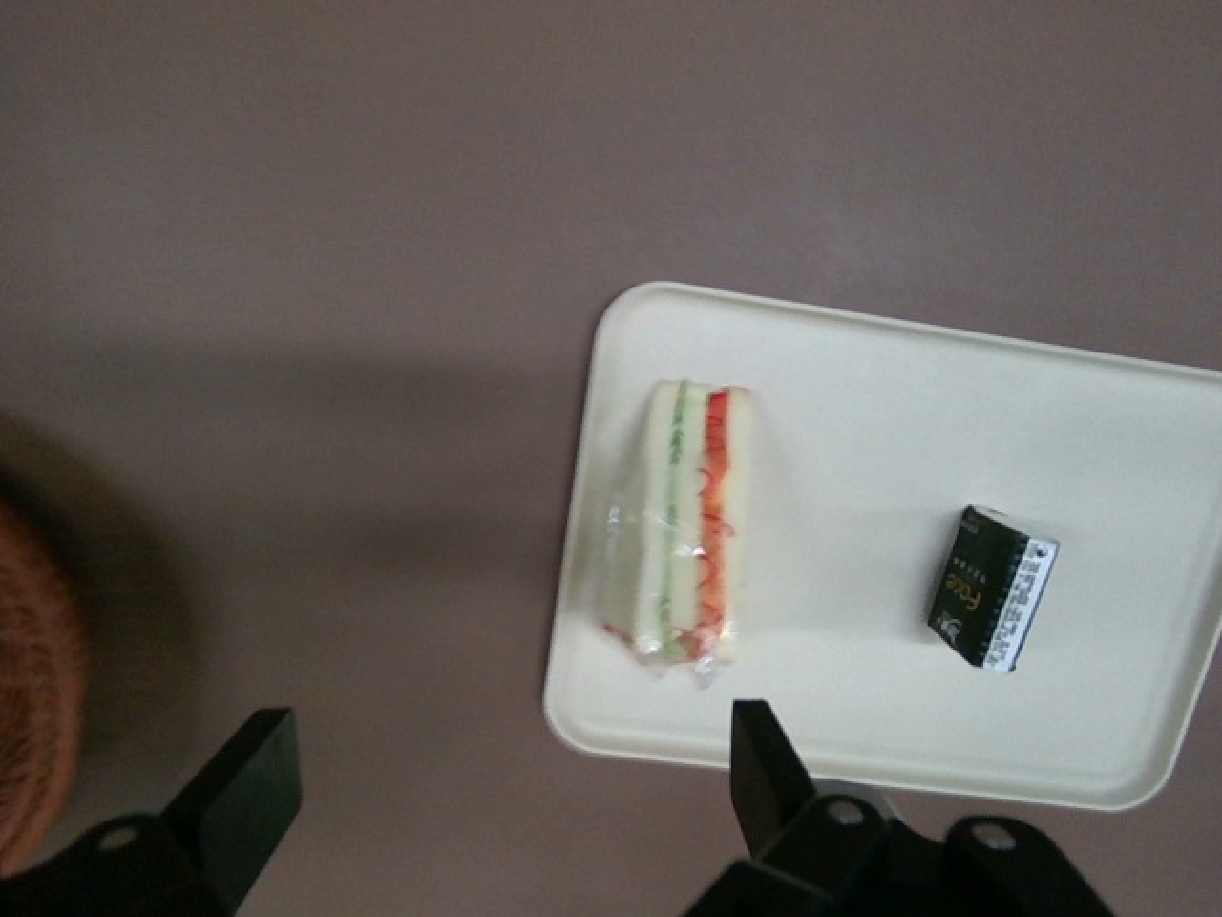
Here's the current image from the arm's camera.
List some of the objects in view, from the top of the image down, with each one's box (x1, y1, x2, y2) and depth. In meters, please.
1. white tray: [544, 283, 1222, 808]; 0.397 m
2. wrapped sandwich: [603, 380, 752, 671]; 0.326 m
3. brown woven basket: [0, 504, 88, 875]; 0.352 m
4. small black box: [928, 506, 1060, 672]; 0.364 m

